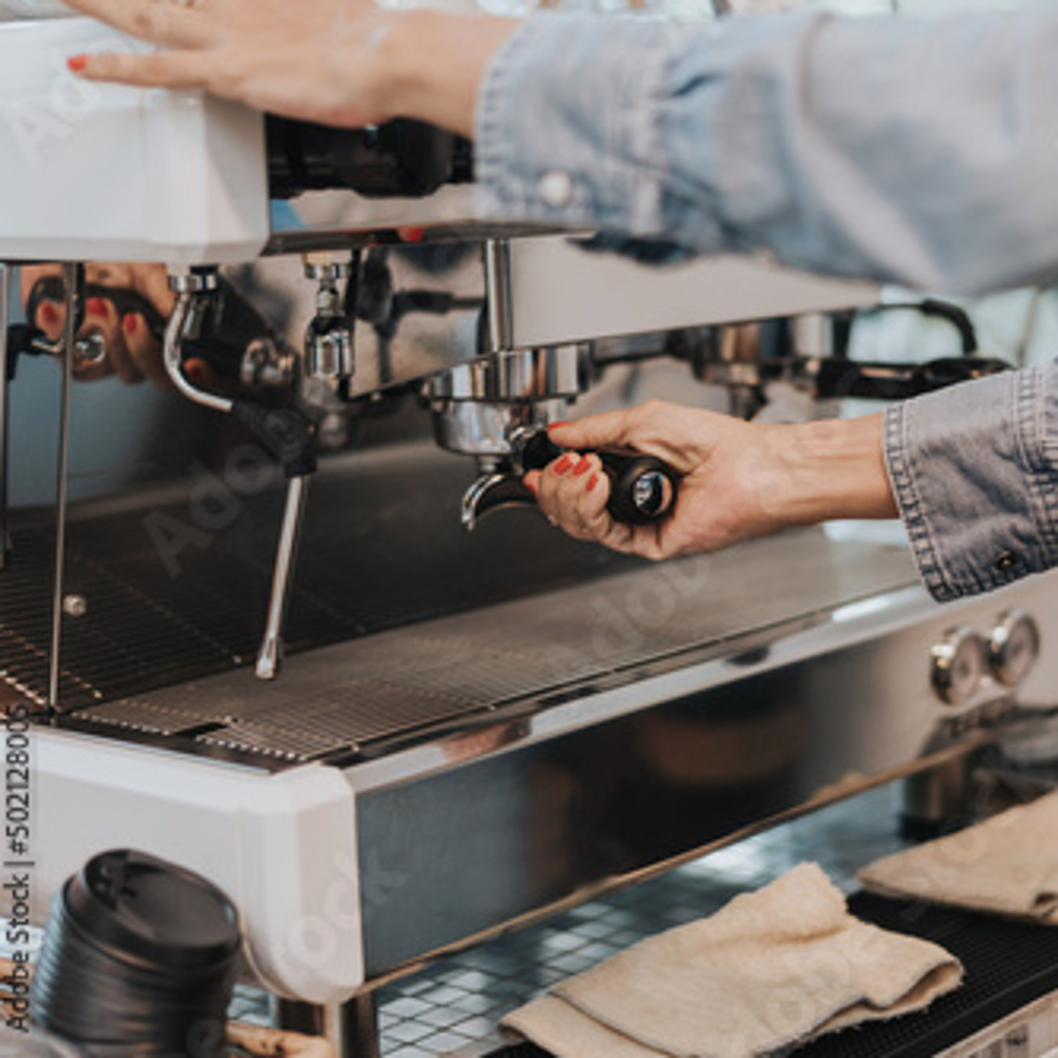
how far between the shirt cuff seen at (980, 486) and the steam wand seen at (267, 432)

0.38 meters

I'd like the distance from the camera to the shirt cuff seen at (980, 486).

1.61 meters

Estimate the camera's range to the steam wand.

1.52 meters

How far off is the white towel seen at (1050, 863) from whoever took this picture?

1.78 meters

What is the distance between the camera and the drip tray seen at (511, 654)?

1.71 meters

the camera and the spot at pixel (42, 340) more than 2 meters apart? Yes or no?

no

